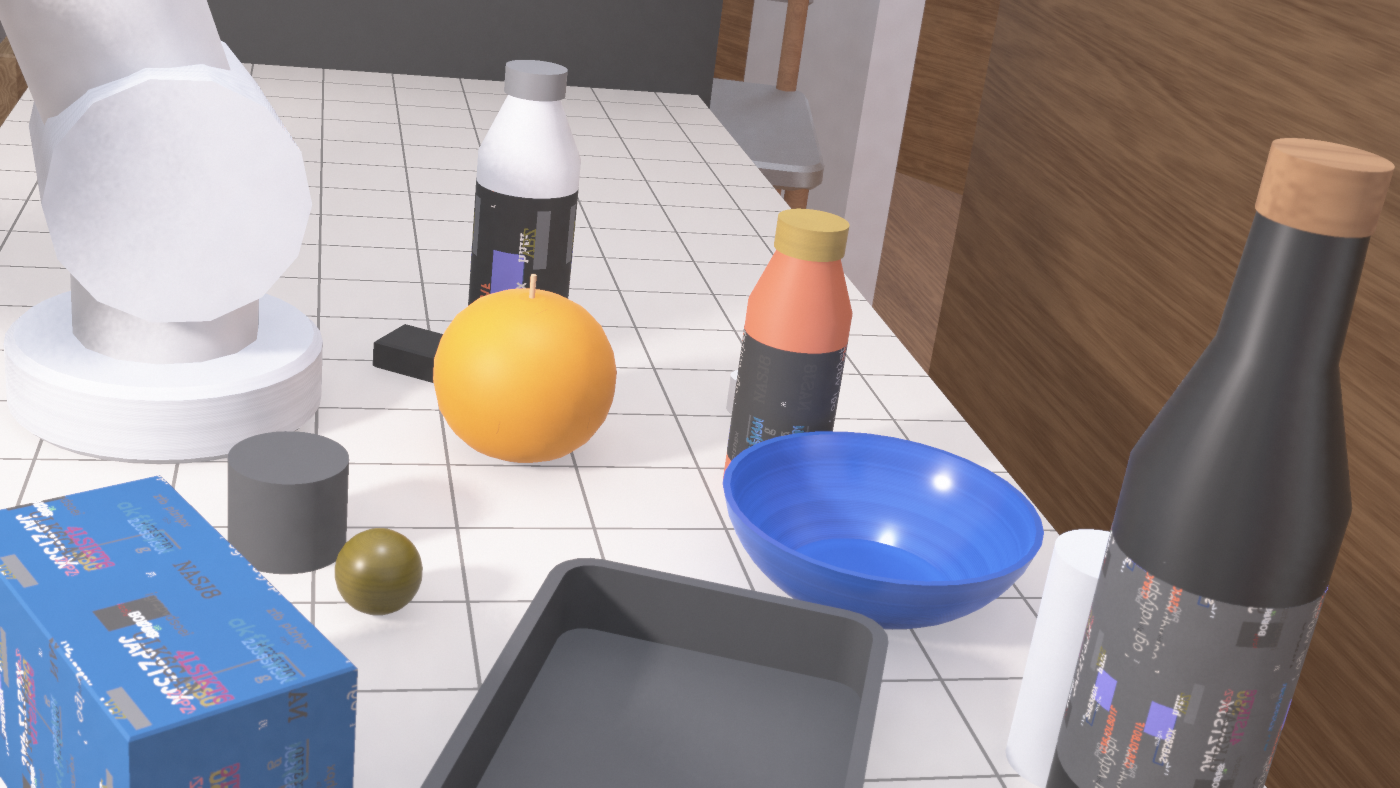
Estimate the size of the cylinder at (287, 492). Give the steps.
Real span ≈ 5.6 cm
Edges: (286, 573), (289, 431)
Span in the image = √((289 - 286)² + (573 - 431)²) = 142 px
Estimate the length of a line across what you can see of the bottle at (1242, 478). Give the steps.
Real span ≈ 5.8 cm
Edges: (1132, 450), (1351, 506)
Span in the image = √((1351 - 1132)² + (506 - 450)²) = 226 px
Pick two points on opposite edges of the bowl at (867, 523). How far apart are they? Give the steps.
Real span ≈ 12.2 cm
Edges: (724, 476), (1021, 575)
Span in the image = √((1021 - 724)² + (575 - 476)²) = 313 px
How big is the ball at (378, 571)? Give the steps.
Real span ≈ 3.1 cm
Edges: (339, 591), (417, 552)
Span in the image = √((417 - 339)² + (591 - 552)²) = 87 px
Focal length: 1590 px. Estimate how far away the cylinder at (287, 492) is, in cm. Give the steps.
Distance = focal length · real span / span in the image = 1590 · 5.6 / 142 = 62.7 cm
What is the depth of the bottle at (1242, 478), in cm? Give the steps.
Distance = focal length · real span / span in the image = 1590 · 5.8 / 226 = 40.8 cm
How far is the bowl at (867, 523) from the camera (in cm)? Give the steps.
Distance = focal length · real span / span in the image = 1590 · 12.2 / 313 = 62.0 cm
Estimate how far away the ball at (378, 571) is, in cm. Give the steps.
Distance = focal length · real span / span in the image = 1590 · 3.1 / 87 = 56.7 cm
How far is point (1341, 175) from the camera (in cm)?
39.0
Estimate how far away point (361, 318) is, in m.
0.833
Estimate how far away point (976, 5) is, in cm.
340.2
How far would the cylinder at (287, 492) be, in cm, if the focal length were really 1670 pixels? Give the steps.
Distance = focal length · real span / span in the image = 1670 · 5.6 / 142 = 65.9 cm
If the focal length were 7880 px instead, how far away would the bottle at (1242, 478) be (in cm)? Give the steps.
Distance = focal length · real span / span in the image = 7880 · 5.8 / 226 = 202.2 cm
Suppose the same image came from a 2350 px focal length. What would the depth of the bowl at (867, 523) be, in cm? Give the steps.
Distance = focal length · real span / span in the image = 2350 · 12.2 / 313 = 91.6 cm
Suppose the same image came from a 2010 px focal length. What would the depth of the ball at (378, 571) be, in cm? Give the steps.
Distance = focal length · real span / span in the image = 2010 · 3.1 / 87 = 71.6 cm
